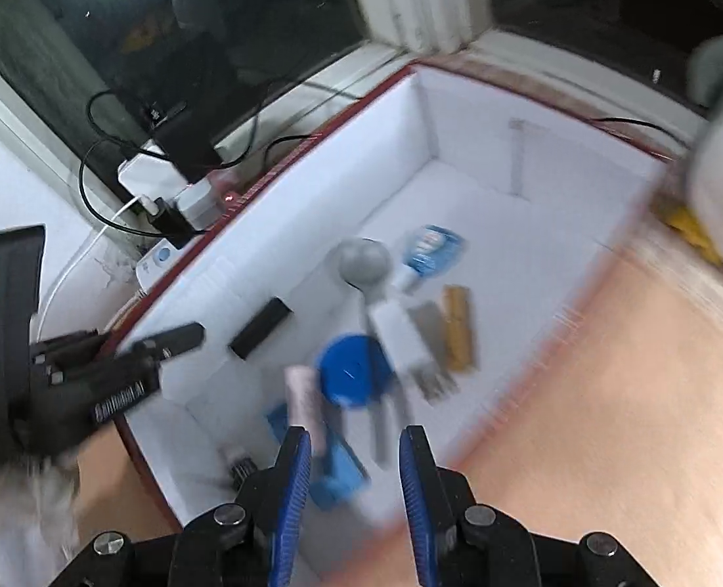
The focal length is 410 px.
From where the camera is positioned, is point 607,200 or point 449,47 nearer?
point 607,200

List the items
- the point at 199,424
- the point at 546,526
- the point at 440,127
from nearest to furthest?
the point at 546,526
the point at 199,424
the point at 440,127

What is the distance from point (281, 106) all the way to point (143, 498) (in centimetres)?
42.1

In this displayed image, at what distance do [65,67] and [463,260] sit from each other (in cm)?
38.6

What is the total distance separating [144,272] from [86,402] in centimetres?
22.4

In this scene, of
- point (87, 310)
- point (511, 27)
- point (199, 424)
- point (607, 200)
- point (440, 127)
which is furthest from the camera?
point (511, 27)

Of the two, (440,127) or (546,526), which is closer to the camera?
(546,526)

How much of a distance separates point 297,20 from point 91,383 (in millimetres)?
420

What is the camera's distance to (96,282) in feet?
1.11

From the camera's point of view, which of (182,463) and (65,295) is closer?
(182,463)

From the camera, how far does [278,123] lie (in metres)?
0.42

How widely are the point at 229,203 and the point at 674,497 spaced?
415mm

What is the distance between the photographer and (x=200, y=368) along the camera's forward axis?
283 millimetres

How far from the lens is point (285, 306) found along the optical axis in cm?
29.9

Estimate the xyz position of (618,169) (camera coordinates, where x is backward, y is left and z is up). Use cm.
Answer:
(-20.0, -15.4, 7.8)

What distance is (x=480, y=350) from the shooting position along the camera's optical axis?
0.25m

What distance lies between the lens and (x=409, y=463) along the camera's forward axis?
9.8 cm

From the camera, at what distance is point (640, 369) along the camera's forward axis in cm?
21.7

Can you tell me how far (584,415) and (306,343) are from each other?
197mm

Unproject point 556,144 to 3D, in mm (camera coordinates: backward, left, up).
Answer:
(-229, -126, 99)

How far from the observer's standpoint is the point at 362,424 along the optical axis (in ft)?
0.81

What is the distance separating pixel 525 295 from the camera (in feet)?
0.86

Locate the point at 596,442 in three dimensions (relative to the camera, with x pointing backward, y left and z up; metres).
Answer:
(-0.205, -0.145, -0.087)
